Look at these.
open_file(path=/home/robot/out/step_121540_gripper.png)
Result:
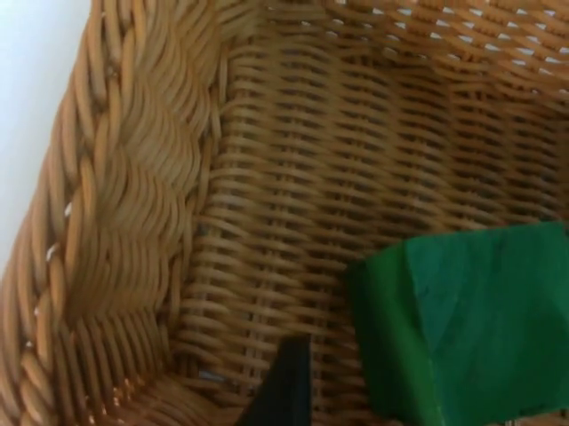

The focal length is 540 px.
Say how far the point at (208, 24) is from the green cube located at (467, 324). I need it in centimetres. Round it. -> 12 centimeters
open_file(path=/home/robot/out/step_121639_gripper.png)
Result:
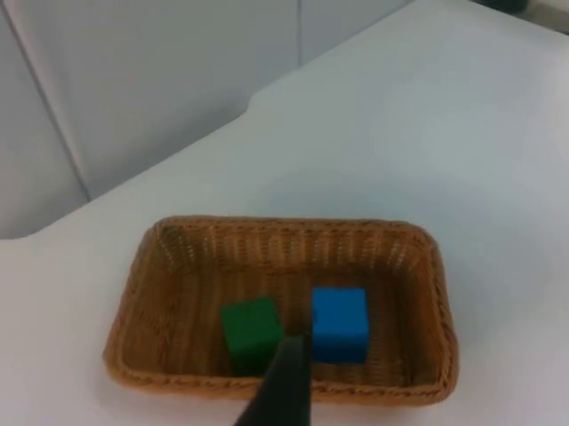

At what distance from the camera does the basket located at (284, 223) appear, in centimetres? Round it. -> 56 centimeters
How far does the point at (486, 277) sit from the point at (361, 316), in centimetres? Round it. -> 18 centimeters
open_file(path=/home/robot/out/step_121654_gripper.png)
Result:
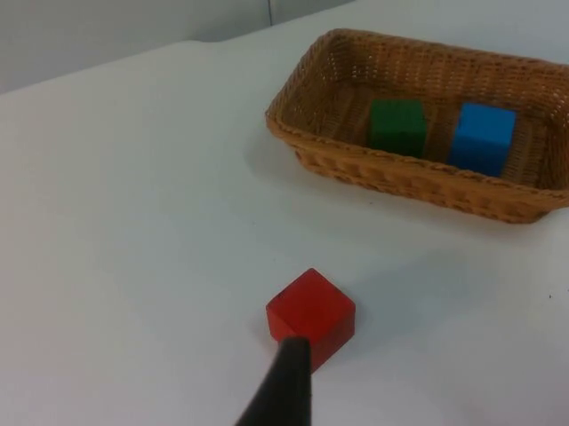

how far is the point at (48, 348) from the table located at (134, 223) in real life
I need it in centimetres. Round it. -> 14 centimeters
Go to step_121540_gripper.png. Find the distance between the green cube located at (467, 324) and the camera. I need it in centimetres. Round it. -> 14 centimeters
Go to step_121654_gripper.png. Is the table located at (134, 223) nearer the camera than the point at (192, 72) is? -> Yes
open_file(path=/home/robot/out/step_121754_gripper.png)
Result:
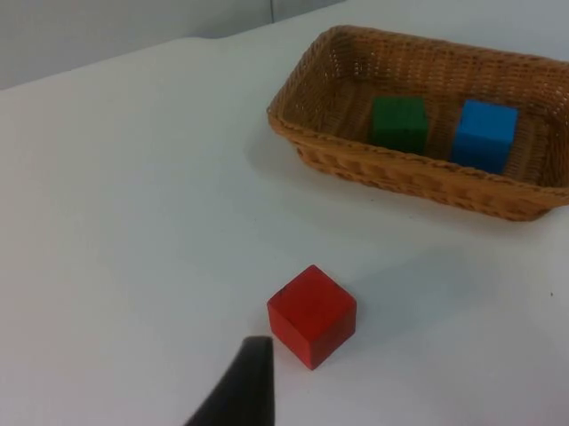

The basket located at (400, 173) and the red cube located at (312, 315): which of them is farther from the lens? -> The basket
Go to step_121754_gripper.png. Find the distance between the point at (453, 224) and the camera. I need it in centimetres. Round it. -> 51 centimeters
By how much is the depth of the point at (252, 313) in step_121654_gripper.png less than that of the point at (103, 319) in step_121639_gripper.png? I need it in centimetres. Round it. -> 10 centimeters
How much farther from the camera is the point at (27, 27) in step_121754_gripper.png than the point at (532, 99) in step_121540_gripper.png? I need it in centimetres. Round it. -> 43 centimeters
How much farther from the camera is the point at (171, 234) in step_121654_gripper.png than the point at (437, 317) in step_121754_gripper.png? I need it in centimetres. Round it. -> 8 centimeters
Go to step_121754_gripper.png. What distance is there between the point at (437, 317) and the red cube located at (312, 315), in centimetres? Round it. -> 12 centimeters
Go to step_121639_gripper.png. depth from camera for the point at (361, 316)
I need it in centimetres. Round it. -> 48 centimeters
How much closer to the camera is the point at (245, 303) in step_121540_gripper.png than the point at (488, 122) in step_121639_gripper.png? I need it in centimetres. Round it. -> 59 centimeters
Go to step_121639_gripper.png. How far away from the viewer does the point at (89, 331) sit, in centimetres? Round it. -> 55 centimeters
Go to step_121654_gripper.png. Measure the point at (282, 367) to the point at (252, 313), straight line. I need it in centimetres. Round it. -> 37 centimeters
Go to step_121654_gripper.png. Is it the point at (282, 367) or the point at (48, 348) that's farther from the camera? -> The point at (48, 348)
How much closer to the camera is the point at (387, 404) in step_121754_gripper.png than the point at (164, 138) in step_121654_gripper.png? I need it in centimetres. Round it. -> 21 centimeters
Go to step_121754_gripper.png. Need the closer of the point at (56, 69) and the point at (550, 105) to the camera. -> The point at (550, 105)
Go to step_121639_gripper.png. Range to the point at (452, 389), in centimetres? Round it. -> 44 centimeters
